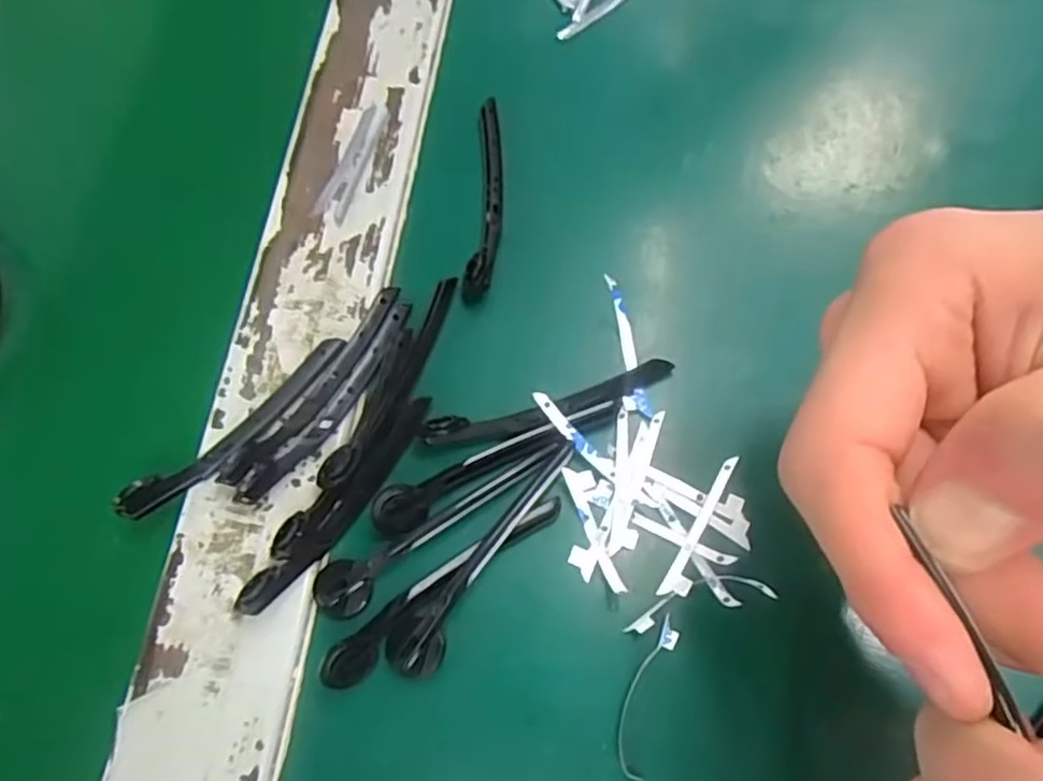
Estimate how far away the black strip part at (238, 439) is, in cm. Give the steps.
Endpoints: (117, 513), (344, 344)
Real size ~ 7.8 cm
Apparent size = sqrt((344 - 117)**2 + (513 - 344)**2) = 283 px
Focal length ~ 710 px
Distance from the camera = focal length * real size / apparent size = 710 * 7.8 / 283 = 19.6 cm
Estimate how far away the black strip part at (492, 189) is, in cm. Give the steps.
Endpoints: (496, 100), (473, 306)
Real size ~ 6.4 cm
Apparent size = sqrt((496 - 473)**2 + (306 - 100)**2) = 207 px
Distance from the camera = focal length * real size / apparent size = 710 * 6.4 / 207 = 22.0 cm
